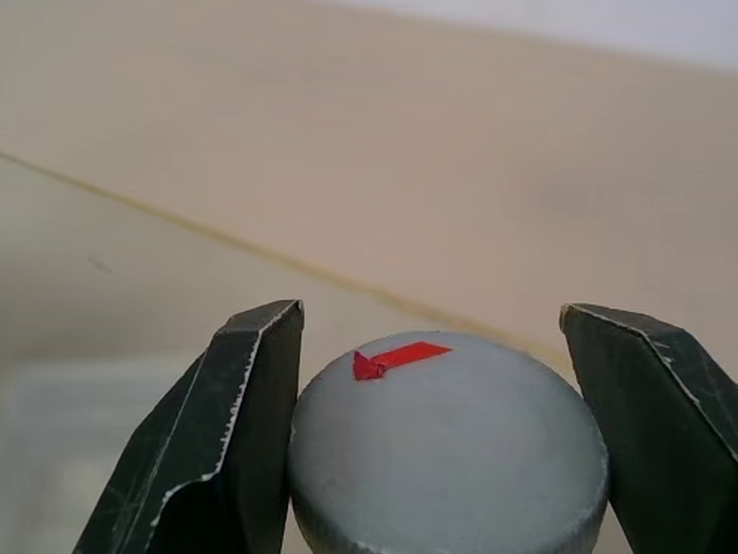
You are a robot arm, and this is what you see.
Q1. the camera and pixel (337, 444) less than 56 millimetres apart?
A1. no

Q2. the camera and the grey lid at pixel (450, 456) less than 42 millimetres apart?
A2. no

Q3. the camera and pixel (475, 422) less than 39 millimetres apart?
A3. no

